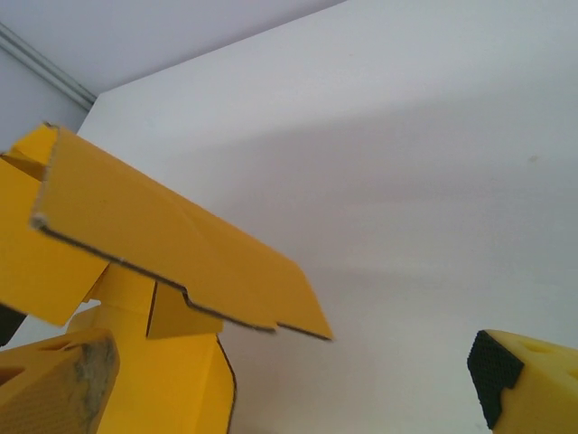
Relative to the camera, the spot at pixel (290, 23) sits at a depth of 0.487 m.
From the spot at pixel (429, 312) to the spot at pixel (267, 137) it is 0.253 m.
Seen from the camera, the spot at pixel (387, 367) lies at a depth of 0.226 m.
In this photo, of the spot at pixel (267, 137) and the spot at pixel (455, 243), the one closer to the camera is the spot at pixel (455, 243).
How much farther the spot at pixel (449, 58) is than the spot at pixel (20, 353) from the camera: 0.241 m.
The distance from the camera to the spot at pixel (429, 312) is 0.229 m.
